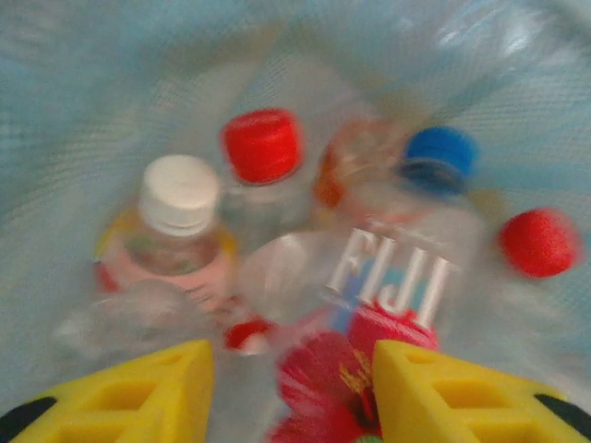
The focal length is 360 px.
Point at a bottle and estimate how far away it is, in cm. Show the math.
Position in the image: (169, 239)
Edge pixels: (162, 280), (186, 155)
Apparent span = √((186 − 162)² + (280 − 155)²) = 127 px
Actual span ≈ 5.4 cm
Distance = focal length × actual span ÷ apparent span = 360 × 5.4 ÷ 127 = 15.3 cm
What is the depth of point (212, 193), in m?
0.146
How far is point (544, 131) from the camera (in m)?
0.161
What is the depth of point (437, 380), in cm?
7.0
